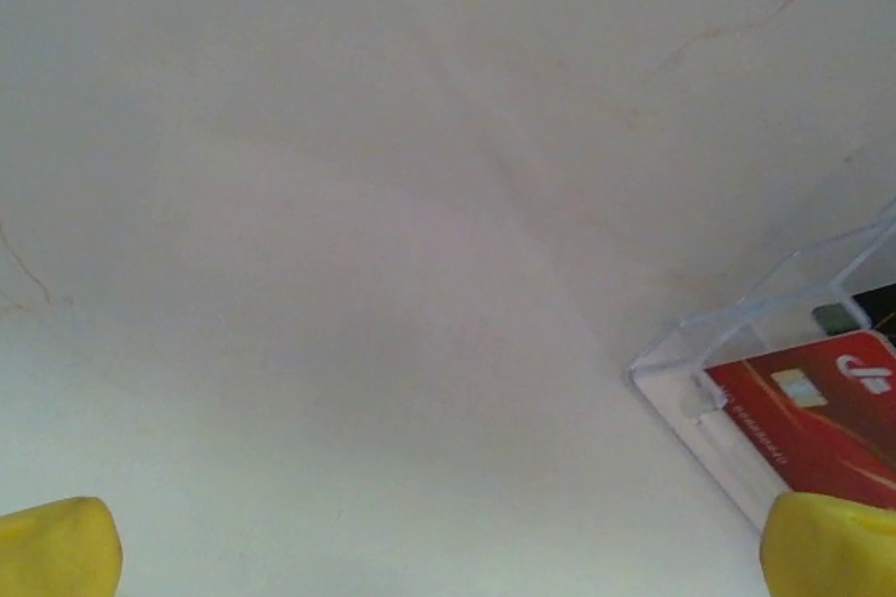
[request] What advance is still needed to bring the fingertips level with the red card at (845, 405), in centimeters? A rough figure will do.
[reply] About 5 cm along the axis.
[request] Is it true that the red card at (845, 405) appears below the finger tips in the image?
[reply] No.
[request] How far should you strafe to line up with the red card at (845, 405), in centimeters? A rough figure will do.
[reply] 9 cm to the right to line up with the red card at (845, 405).
